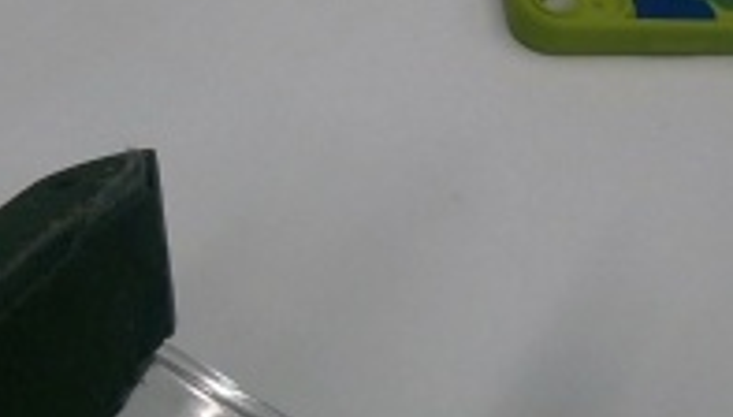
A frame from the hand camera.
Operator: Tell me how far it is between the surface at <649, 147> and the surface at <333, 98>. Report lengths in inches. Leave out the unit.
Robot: 3.9
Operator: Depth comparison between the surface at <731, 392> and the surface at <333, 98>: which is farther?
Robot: surface at <333, 98>
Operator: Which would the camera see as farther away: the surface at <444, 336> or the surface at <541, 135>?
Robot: surface at <541, 135>
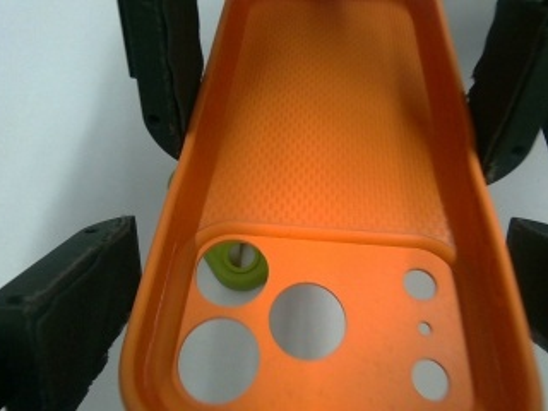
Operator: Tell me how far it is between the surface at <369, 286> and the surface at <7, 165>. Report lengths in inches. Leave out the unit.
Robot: 8.7
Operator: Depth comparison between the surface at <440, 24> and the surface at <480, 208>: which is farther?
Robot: surface at <440, 24>
